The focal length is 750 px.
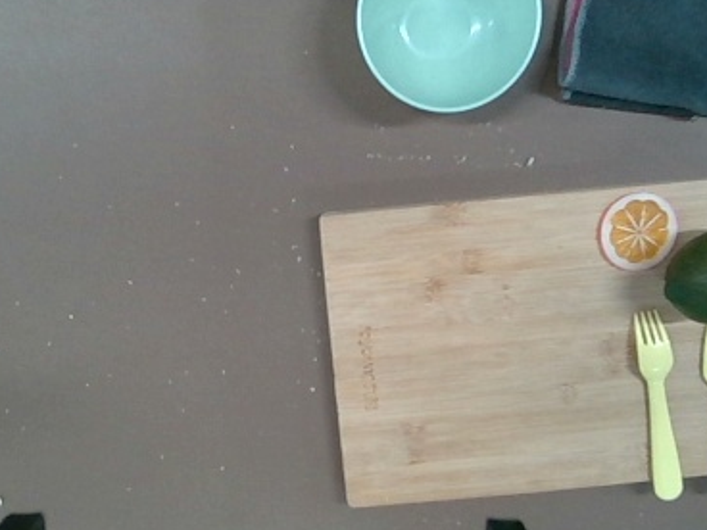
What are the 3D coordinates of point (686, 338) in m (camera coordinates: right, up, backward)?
(0.252, -0.056, -0.572)

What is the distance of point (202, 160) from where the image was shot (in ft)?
1.80

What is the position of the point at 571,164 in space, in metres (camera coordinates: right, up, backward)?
(0.161, 0.075, -0.558)

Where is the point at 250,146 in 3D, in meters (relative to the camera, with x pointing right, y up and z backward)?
(-0.076, 0.087, -0.547)

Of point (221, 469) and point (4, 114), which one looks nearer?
point (4, 114)

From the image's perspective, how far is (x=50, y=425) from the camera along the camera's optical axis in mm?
587

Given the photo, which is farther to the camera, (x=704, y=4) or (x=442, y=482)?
(x=442, y=482)

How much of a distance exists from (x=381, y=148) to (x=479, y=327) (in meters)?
0.15

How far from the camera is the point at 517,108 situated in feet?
1.80

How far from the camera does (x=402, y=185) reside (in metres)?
0.56

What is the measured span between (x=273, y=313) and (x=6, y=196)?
220mm

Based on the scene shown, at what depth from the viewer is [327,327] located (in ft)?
1.90

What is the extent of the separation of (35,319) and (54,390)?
60mm

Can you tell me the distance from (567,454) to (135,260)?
36.9cm

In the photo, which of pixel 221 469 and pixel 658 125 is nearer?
pixel 658 125

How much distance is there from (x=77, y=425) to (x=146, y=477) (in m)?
0.07

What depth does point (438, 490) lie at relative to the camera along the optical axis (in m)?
0.59

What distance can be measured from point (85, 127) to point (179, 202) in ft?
0.29

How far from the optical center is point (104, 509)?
0.60 meters

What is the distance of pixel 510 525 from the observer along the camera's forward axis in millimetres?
141

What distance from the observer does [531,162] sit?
55.6cm
